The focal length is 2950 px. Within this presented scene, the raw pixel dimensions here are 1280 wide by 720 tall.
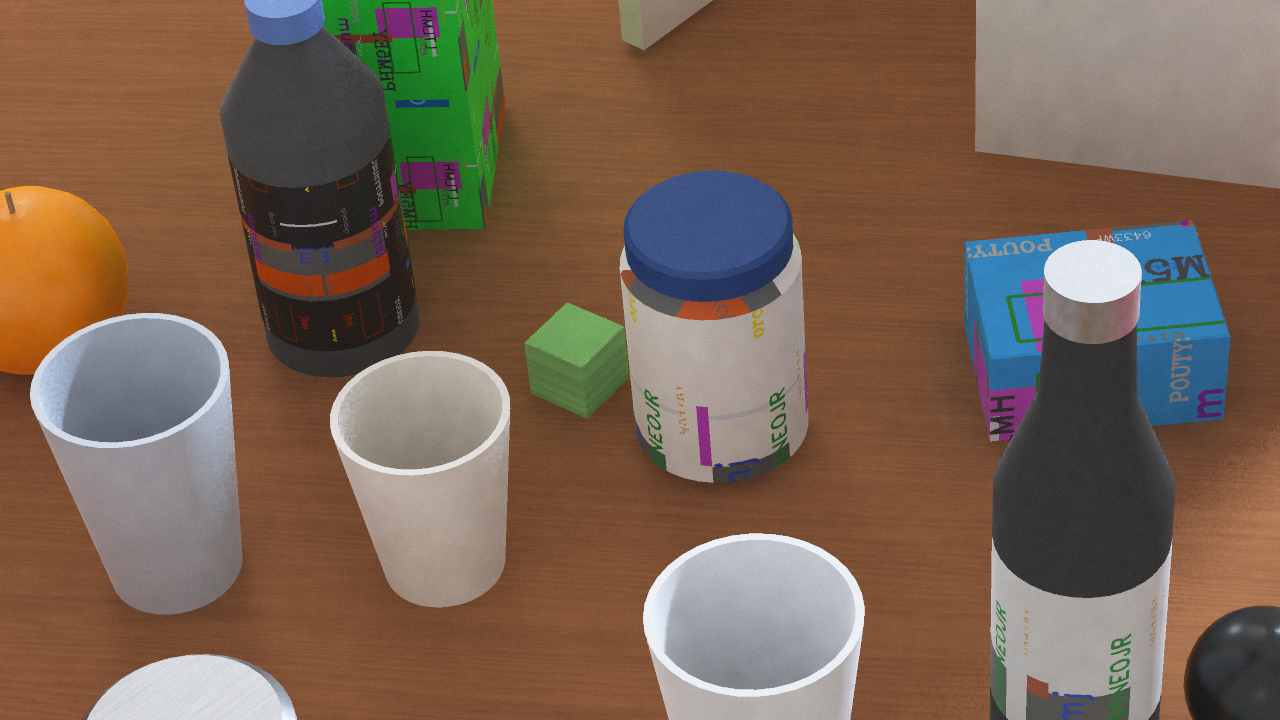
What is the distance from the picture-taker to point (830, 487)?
3.877ft

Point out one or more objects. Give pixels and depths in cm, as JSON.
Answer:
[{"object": "cup", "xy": [438, 507], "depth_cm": 110.1}]

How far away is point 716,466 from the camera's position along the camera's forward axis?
46.20 inches

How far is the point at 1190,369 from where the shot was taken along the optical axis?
1174 mm

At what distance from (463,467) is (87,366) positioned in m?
0.16

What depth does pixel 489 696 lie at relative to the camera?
1.11 metres

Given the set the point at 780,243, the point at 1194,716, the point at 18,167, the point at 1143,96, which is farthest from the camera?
the point at 18,167

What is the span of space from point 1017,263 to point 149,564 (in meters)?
0.37

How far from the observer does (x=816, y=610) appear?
1.03 meters

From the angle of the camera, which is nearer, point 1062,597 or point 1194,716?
point 1062,597

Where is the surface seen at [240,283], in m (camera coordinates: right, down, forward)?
(-0.176, -0.034, 1.302)

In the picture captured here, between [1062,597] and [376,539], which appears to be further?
[376,539]

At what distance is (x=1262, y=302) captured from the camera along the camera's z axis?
1245mm

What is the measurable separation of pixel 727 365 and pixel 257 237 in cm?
21.2

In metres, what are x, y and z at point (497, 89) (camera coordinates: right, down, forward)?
(-0.066, -0.124, 1.358)

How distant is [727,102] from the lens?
4.508ft

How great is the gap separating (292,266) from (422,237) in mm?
115

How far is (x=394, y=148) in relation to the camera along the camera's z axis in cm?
128.9
